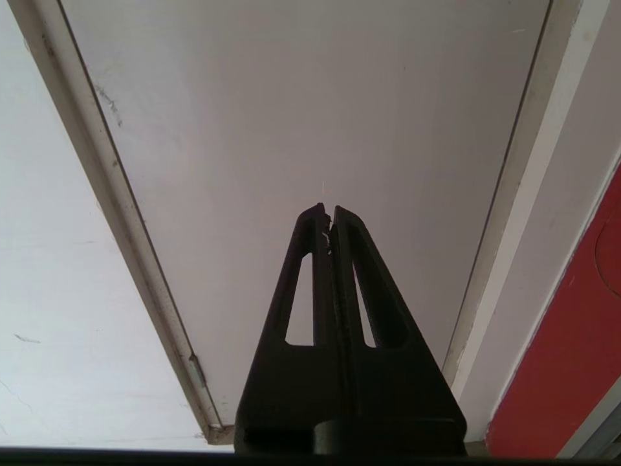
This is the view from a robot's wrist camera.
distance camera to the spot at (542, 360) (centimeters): 74
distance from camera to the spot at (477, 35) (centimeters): 47
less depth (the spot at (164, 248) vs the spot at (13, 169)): spot at (13, 169)
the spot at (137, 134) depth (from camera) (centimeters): 51
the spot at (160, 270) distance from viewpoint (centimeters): 66
